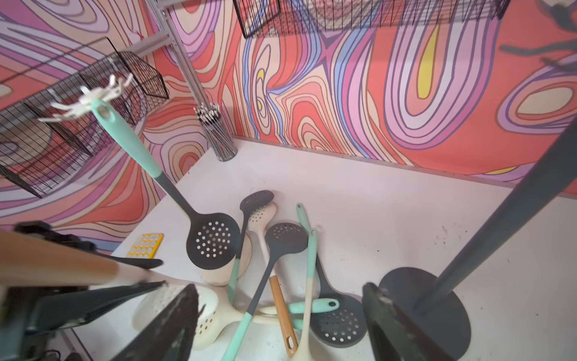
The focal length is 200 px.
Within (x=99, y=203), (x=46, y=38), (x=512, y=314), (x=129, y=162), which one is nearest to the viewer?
(x=512, y=314)

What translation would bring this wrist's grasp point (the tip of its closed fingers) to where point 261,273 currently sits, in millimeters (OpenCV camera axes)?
(-42, 156, 381)

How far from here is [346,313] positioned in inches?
14.27

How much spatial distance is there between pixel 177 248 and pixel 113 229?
0.270 metres

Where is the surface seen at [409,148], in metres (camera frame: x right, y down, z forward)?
(0.370, -0.083, 0.571)

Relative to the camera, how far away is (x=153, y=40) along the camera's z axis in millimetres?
626

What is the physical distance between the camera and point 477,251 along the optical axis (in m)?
0.204

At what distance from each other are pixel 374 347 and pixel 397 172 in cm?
58.2

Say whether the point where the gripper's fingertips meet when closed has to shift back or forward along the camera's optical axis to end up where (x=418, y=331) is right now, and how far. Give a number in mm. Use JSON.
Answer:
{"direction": "back", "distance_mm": 29}

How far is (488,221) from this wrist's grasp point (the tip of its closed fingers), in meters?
0.210

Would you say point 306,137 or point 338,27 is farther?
point 306,137

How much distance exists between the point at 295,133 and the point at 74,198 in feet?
2.267

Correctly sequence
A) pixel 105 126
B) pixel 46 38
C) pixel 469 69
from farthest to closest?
pixel 46 38
pixel 469 69
pixel 105 126

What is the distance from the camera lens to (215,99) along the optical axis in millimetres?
819

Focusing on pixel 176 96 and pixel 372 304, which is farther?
pixel 176 96

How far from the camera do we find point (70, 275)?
6.10 inches

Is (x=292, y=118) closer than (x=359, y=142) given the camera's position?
No

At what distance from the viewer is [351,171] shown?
616 millimetres

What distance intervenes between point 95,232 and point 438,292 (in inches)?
34.01

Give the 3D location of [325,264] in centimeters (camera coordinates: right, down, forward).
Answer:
(10.5, 17.9, 46.0)

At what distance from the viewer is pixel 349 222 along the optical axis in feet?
1.675

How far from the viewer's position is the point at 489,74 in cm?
39.5

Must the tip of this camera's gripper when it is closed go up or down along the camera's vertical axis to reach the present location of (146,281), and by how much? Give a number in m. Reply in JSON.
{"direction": "down", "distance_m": 0.041}

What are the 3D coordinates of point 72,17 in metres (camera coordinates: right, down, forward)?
(-0.500, -0.367, 0.488)

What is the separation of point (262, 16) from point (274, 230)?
1.682 feet

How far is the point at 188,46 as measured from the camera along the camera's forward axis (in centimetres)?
70.4

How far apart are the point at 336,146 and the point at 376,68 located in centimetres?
25.3
